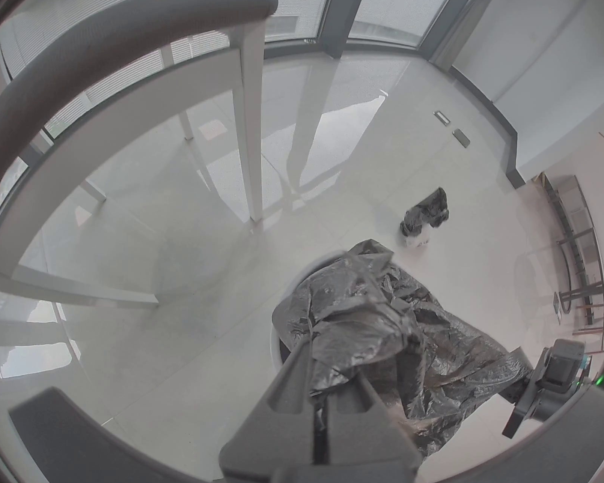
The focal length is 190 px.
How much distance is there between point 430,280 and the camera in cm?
52.9

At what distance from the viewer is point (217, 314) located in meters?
0.411

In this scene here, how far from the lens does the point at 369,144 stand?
0.657 metres

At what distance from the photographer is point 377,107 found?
2.472 feet

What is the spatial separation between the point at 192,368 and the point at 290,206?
47.0 cm

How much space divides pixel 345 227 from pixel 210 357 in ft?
1.545

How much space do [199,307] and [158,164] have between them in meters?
0.439

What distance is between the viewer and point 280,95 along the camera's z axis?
0.660 m

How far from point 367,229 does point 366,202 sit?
0.088 metres

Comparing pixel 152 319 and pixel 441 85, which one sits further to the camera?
pixel 441 85

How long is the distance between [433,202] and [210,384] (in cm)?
69.3

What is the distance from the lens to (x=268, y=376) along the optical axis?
388 millimetres

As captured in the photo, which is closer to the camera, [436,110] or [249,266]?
[249,266]

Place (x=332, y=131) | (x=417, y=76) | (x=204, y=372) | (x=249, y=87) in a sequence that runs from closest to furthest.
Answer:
1. (x=249, y=87)
2. (x=204, y=372)
3. (x=332, y=131)
4. (x=417, y=76)

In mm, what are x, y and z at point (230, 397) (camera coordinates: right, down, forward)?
(-166, 354, 356)

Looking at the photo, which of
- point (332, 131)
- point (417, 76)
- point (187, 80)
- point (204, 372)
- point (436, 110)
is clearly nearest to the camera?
point (187, 80)

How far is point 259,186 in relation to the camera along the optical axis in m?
0.364

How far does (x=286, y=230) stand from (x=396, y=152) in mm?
551

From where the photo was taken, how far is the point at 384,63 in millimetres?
986

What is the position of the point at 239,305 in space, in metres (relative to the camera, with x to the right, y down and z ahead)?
(-0.145, 0.147, 0.427)

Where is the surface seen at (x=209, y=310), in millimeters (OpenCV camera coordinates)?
(-213, 158, 410)

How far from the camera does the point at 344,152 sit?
618mm

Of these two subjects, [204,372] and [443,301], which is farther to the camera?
[443,301]
